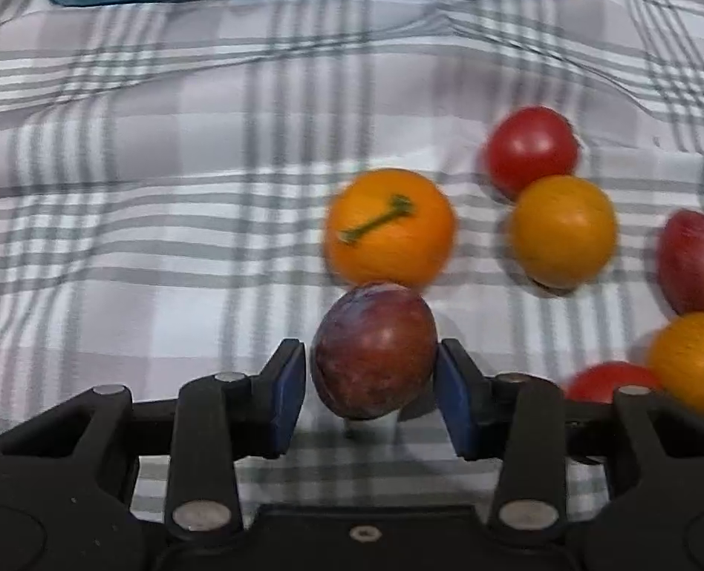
How much greater is the camera distance to the checked cloth at (64,185) than to the dark plum at (375,348), in cm? Number only.
6.5
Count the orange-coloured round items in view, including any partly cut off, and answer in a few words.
Three orange-coloured items
Let me check the distance from the red tomato at (529,151) to the checked cloth at (64,185). (Unit: cm) Number only.
18.3
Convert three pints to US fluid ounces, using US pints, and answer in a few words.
48 US fluid ounces
How far does the green stem at (402,207) lie from the point of view of this shot, in cm? Number only.
16.9
What is the direct line distance between the green stem at (402,207) and the dark plum at (375,348), in cm? Number only.
5.3
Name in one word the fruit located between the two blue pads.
Plum
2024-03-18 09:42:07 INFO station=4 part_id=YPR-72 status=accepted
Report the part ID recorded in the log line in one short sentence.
The part ID is YPR-72.
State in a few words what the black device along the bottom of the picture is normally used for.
Gripping and picking up objects
